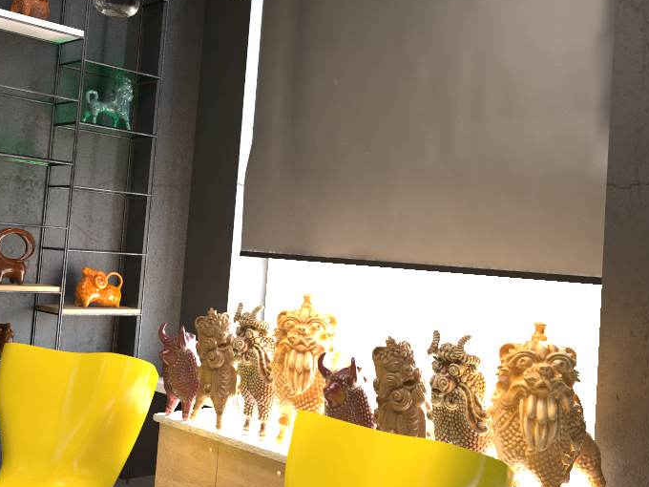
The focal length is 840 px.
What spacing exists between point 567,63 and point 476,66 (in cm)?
44

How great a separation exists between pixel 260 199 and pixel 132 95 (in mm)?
970

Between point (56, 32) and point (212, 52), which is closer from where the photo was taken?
point (56, 32)

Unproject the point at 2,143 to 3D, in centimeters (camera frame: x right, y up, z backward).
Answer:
(-169, 52, -444)

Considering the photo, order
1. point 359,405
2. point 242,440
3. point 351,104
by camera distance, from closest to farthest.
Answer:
1. point 359,405
2. point 242,440
3. point 351,104

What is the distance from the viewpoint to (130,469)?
4882 millimetres

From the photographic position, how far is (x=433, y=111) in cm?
383

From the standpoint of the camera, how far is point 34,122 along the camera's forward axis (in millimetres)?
4559

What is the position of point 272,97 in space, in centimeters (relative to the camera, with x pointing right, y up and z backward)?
(-29, 80, -461)

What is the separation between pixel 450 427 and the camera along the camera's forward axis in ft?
9.63

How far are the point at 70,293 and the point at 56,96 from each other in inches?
43.8

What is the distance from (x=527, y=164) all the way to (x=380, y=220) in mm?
823

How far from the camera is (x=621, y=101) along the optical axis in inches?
117

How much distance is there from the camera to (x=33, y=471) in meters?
3.34

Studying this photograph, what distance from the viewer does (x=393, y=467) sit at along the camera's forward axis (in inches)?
89.6

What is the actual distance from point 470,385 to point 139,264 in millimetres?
2553

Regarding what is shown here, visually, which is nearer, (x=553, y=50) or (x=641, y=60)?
(x=641, y=60)

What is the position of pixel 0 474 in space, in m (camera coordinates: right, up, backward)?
(-1.26, -0.89, -3.36)

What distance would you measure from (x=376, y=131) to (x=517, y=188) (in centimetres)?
86

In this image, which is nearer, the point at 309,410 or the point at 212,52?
the point at 309,410

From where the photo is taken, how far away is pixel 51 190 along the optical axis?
15.2 ft

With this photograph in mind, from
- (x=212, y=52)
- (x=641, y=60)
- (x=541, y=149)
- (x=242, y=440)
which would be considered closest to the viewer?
(x=641, y=60)

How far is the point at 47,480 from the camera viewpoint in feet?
10.8
